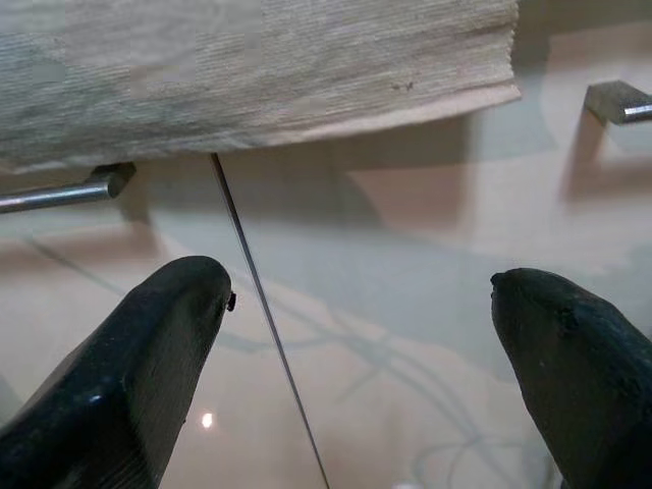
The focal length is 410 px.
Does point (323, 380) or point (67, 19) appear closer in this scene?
point (67, 19)

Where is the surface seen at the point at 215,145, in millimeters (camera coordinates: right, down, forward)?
(-47, -41, 180)

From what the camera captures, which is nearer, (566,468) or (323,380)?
(566,468)

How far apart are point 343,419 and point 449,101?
309 mm

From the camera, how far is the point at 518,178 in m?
0.219

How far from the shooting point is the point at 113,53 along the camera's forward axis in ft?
0.502

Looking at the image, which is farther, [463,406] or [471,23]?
[463,406]

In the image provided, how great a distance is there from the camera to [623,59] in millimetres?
179

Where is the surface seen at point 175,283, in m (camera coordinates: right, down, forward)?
(-0.028, 0.008, 0.079)

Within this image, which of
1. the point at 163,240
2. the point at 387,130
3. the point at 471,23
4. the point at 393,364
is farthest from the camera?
the point at 393,364

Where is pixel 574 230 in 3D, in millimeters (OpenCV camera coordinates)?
(146, -6, 241)

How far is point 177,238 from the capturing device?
24.5 cm

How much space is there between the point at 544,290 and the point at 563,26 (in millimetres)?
144

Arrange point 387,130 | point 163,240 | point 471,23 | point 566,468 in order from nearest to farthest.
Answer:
point 566,468, point 471,23, point 387,130, point 163,240

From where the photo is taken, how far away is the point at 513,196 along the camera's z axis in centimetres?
22.6

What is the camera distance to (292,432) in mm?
392

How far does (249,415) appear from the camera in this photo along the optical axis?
1.218ft

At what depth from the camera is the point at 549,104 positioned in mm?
193

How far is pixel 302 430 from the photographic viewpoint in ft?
1.279

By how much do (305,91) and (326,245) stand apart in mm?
108

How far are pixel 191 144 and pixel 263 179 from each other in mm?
47

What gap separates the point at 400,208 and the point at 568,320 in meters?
0.163

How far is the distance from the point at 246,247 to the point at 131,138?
94mm
